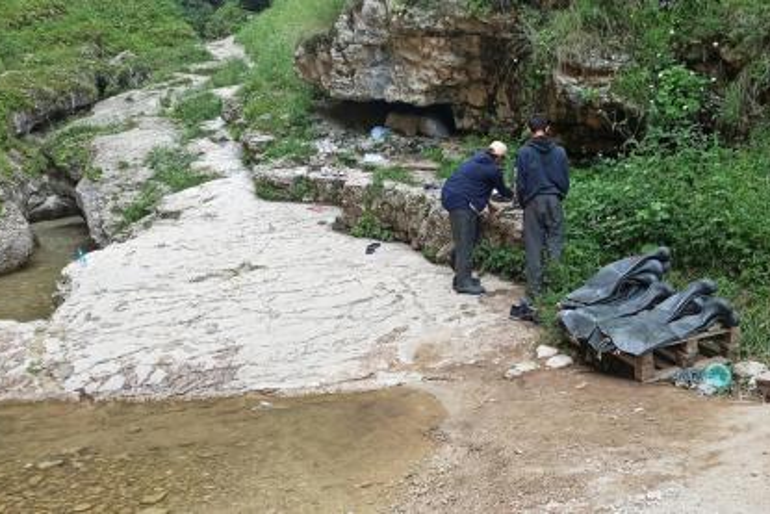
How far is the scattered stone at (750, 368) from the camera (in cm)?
603.9
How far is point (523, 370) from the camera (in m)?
6.629
